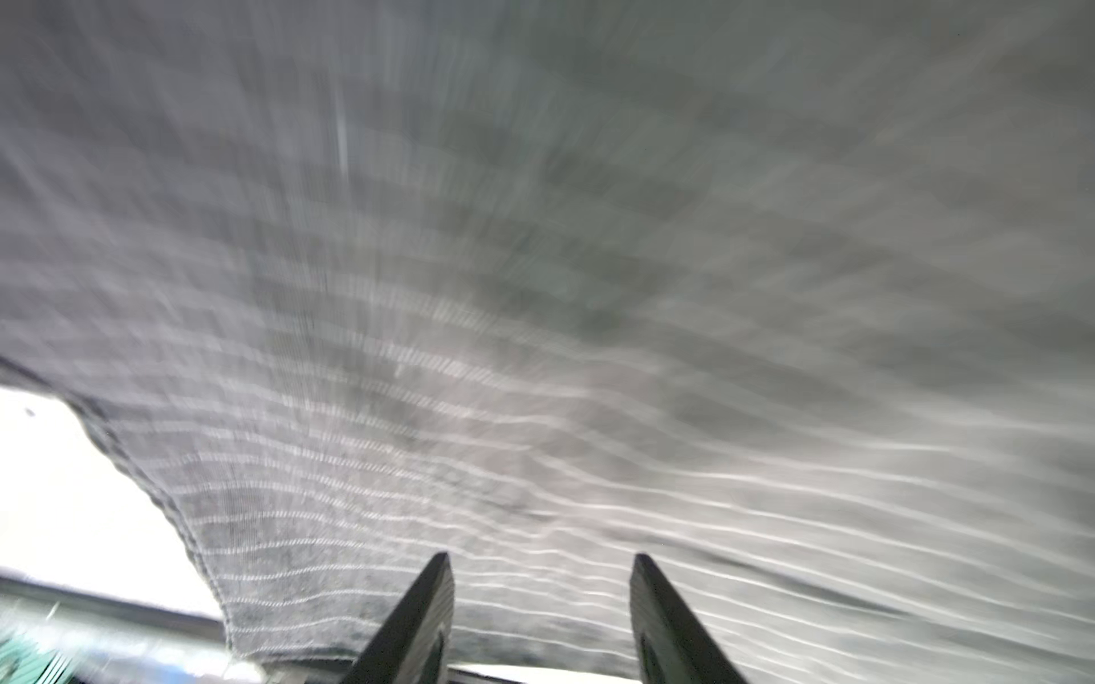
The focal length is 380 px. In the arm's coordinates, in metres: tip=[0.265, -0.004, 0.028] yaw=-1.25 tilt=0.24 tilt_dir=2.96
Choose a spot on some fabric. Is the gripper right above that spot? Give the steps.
Fabric: pixel (545, 288)
Where the gripper would land: (544, 494)
Offset right in the picture: about 0.000 m
Offset up in the picture: about 0.064 m
Picture right, in the arm's axes = (cos(yaw), sin(yaw)) = (cos(-1.25), sin(-1.25)) = (0.315, -0.949)
Picture up, in the arm's axes = (-sin(yaw), cos(yaw)) = (0.949, 0.315)
Move = offset right * picture right + offset up * picture up = 0.000 * (0.315, -0.949) + 0.064 * (0.949, 0.315) = (0.061, 0.020) m
New position = tip + move = (0.265, -0.004) + (0.061, 0.020) = (0.326, 0.016) m
Distance to move = sqrt(0.061^2 + 0.020^2) = 0.064 m
Lined up (within 0.02 m)? 0.064 >= 0.02, so no
